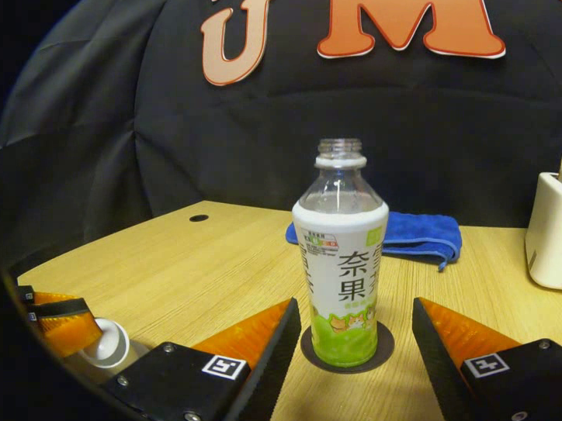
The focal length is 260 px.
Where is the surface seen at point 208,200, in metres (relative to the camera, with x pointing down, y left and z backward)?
(-0.033, 0.238, -0.790)

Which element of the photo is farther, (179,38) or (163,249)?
(179,38)

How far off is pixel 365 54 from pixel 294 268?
0.44 meters

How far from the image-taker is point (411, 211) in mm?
453

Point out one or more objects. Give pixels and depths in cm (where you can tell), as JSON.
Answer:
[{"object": "folded blue towel", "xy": [424, 236], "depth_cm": 34.7}, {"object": "wooden table", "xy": [203, 275], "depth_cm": 38.1}, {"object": "water bottle", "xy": [341, 275]}, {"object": "dark round coaster", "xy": [385, 354], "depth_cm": 18.8}]

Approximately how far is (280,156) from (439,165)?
0.34m

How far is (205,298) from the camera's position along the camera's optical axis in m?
0.32

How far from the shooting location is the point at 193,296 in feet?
1.07

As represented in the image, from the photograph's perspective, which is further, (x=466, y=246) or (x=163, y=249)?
(x=163, y=249)

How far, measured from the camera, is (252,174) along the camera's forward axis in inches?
25.07

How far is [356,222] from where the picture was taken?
128 mm

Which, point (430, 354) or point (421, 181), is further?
point (421, 181)

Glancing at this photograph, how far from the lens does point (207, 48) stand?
573 millimetres

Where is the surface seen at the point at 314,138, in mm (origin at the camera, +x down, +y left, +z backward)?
(-167, -64, -492)

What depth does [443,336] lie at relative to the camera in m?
0.08

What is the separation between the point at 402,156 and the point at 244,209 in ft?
1.42

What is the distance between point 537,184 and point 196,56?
36.98 inches

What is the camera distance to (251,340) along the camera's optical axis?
107mm
